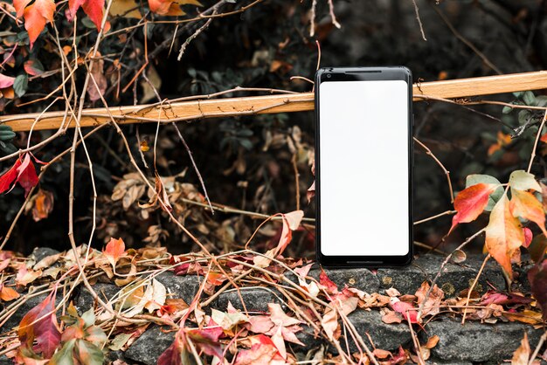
What is the distance between the camera and the curled dry leaf located at column 39, row 330 (inches)? Return JSON. -> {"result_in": 25}
How distant is the orange autumn leaf located at column 503, row 234 from the thin branch located at column 439, row 164 (inches)? Return JSON. -> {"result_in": 3}
the depth at the thin branch located at column 439, row 164 (inches)? Return JSON. -> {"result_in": 27}
how far away is the orange autumn leaf located at column 503, row 234 from the camera in this shot
(Unit: inches) Return JSON. -> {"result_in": 24}
Give me the range from the camera to the smartphone. (Unit: inches) Return JSON. -> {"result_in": 28}
